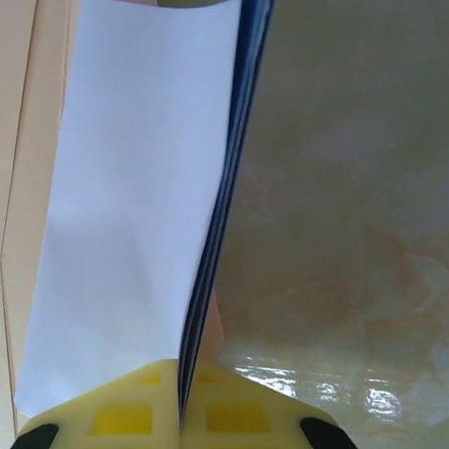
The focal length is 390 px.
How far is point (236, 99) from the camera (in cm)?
9.5
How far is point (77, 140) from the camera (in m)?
0.107
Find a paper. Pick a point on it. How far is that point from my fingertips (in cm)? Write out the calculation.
Where the fingertips would meet: at (178, 377), depth: about 9.3 cm
Paper: at (140, 152), depth: about 10.3 cm
Ahead = object depth - fingertip depth = 10.3 - 9.3 = 1.0 cm
Right of the fingertips: about -1.0 cm
Down from the fingertips: about -5.5 cm
Total distance = sqrt(ahead^2 + right^2 + down^2) = sqrt(1.0^2 + (-1.0)^2 + (-5.5)^2) = 5.7 cm
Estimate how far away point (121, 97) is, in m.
0.102
